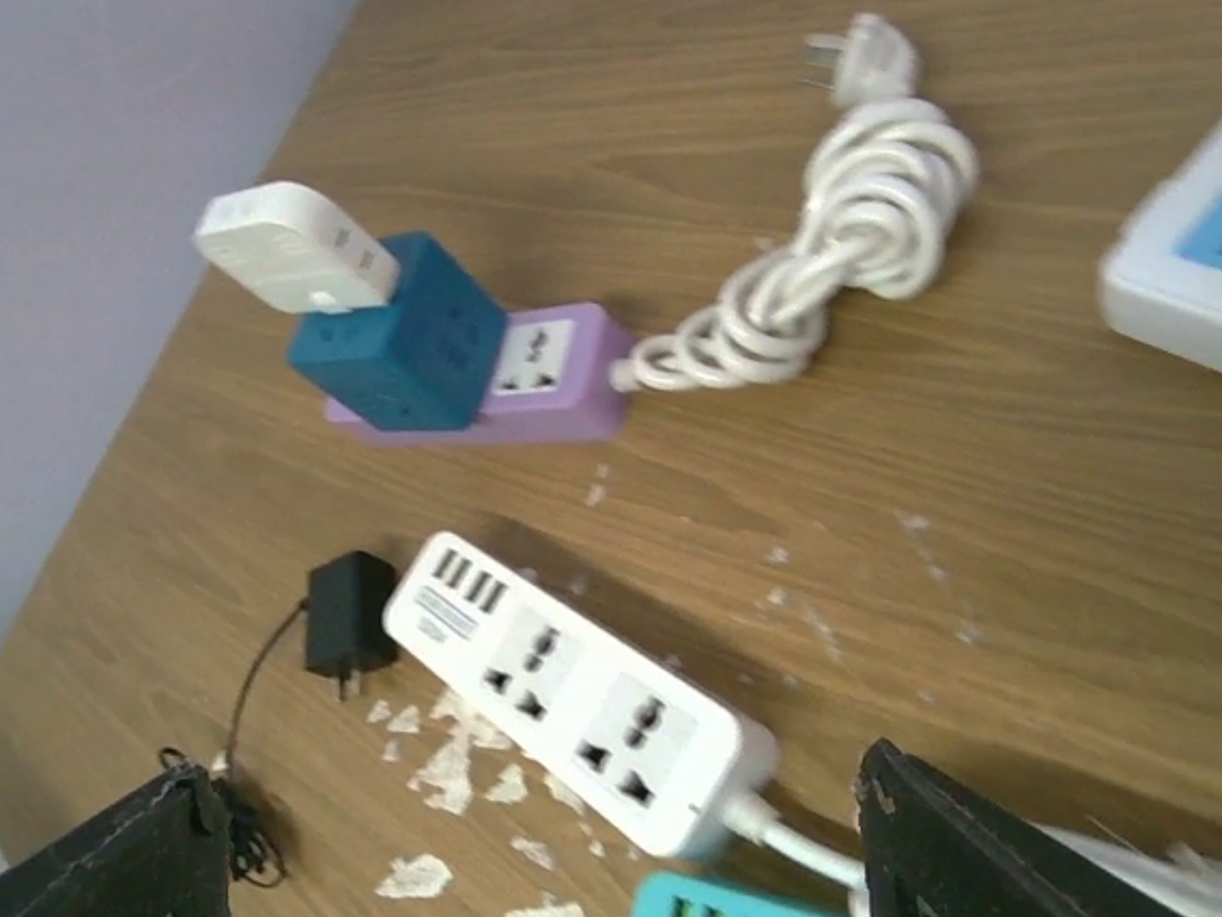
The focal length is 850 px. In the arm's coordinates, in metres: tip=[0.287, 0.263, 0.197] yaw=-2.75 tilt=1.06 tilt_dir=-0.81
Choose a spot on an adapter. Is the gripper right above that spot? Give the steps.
Adapter: pixel (349, 616)
Going straight down, the gripper lands at: (906, 903)
Gap right in the picture ≈ -0.200 m
Gap up in the picture ≈ 0.121 m
Picture right, in the arm's axes = (cos(yaw), sin(yaw)) = (cos(-2.75), sin(-2.75)) = (-0.924, -0.382)
Picture up, in the arm's axes = (-sin(yaw), cos(yaw)) = (0.382, -0.924)
Move = gap right · picture right + gap up · picture up = -0.200 · (-0.924, -0.382) + 0.121 · (0.382, -0.924) = (0.231, -0.035) m
Goal = tip + move = (0.287, 0.263) + (0.231, -0.035) = (0.518, 0.228) m
Length of the move = √(0.231² + (-0.035)²) = 0.234 m
Lined up (within 0.02 m)? 0.234 ≥ 0.02, so no
